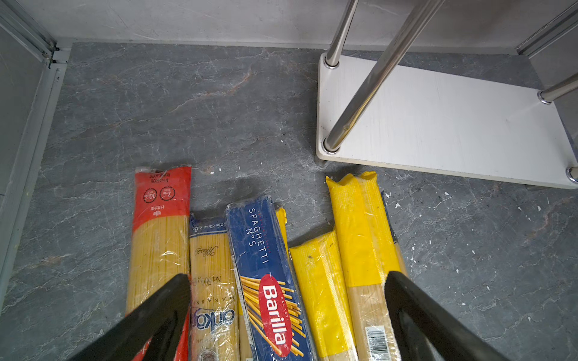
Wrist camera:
Hooking the red pack and towing it leftward across the picture would take it which way, toward the centre or away from the centre? -> Away from the centre.
If arms enter from the left and right edges of the photo and the nearer arm always does the grasp, should the right arm take the red pack? -> No.
